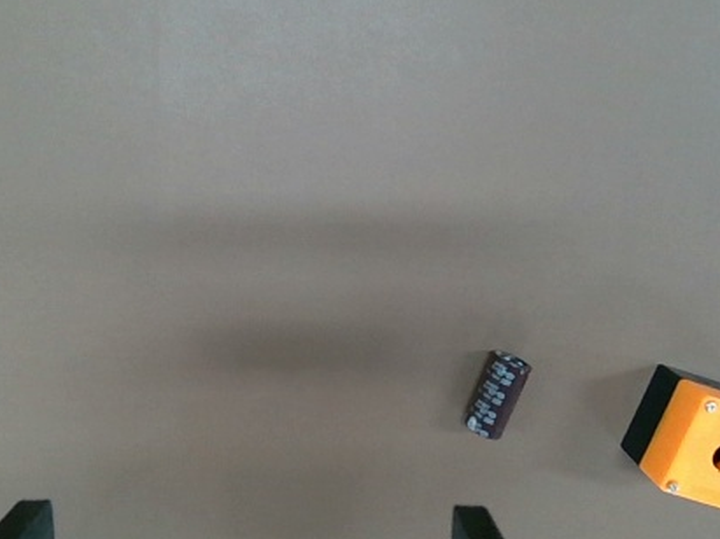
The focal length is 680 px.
How far is the spot at [396, 518] from where the picture was taken, in millimeters? Answer in JSON. -> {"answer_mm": 554}
Camera distance of the spot at [514, 392], in millimeters? Answer in JSON. -> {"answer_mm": 509}
If I'm looking through this camera, how far away is the spot at [414, 158], in millimeters? Answer in JSON. -> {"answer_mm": 489}
Tell me if the spot at [298, 475] is beyond 300 mm from the camera. Answer in JSON. -> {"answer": true}
How far is the spot at [63, 373] from me, looking through this camera, in millimeters? Answer in JSON. -> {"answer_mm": 499}
Report the depth value at the spot at [303, 202]. Report lengths in millimeters. Answer in JSON. -> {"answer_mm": 487}
Could you estimate how far the spot at [626, 121] is from the camera, in millimeters? Answer in JSON. -> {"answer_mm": 498}
Measure the spot at [303, 202] to the spot at [414, 158], straight line. Report lengths in millimeters. Answer in JSON. -> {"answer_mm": 85}
